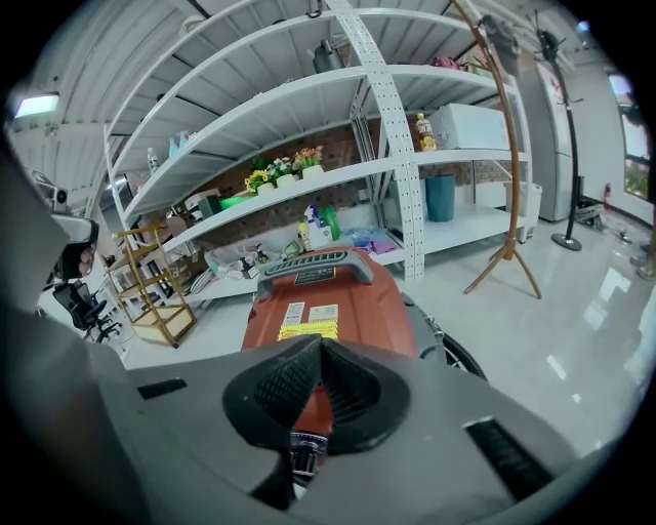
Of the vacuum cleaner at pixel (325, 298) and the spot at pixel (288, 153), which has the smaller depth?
the vacuum cleaner at pixel (325, 298)
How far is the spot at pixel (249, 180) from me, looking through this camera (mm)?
The spot at pixel (249, 180) sits about 791 mm away.
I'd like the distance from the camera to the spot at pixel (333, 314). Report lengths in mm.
Looks like 158 mm.
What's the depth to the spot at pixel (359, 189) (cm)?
117.9 cm, roughly.
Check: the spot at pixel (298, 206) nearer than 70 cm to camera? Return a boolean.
False
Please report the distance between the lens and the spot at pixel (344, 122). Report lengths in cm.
Around 89.1 cm.
